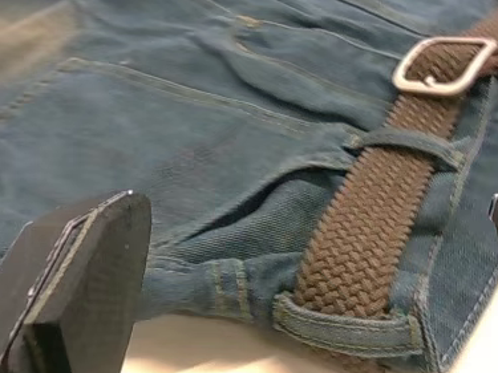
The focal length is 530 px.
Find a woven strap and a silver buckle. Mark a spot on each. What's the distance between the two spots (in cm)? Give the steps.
Woven strap: at (348, 268), depth ≈ 18.8 cm
Silver buckle: at (428, 86), depth ≈ 26.6 cm
Offset in the image plane ≈ 9.7 cm
Depth offset = 26.6 − 18.8 = 7.8 cm
Total distance = √(offset in the image plane² + depth offset²) = √(9.7² + 7.8²) = 12.4 cm
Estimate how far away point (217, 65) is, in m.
0.31
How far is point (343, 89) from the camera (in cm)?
29.2
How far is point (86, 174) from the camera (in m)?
0.26
